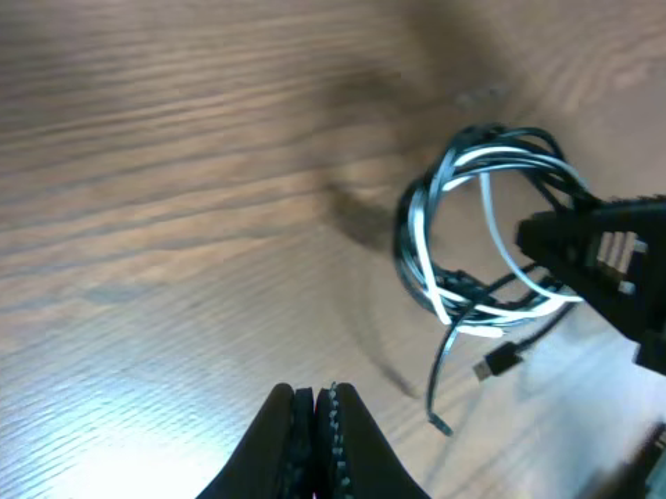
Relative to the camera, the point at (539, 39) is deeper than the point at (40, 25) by 23.8 cm.
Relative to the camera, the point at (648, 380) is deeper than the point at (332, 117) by 23.7 cm.
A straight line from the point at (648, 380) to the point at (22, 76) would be 66.0 cm long.
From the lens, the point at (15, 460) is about 19.5 cm away.
